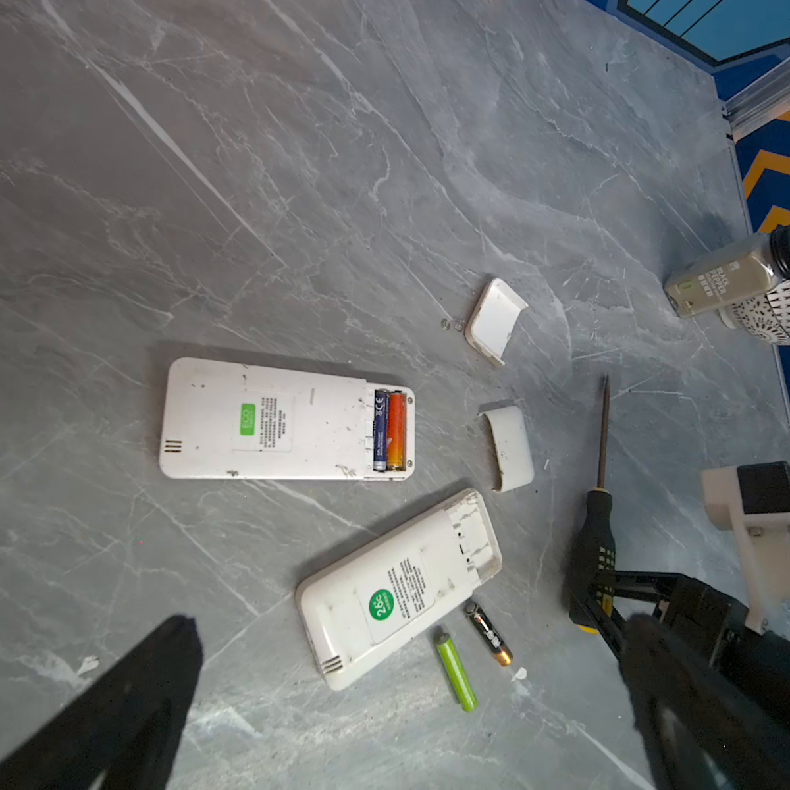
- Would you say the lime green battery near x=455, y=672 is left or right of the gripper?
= right
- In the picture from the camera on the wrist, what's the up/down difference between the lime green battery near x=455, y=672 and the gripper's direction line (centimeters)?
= down 17.6
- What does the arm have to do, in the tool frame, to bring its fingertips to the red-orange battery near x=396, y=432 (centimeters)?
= left 0.7 / down 5.6 / forward 16.8
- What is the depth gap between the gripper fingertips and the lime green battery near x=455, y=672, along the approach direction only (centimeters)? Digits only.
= 10.5
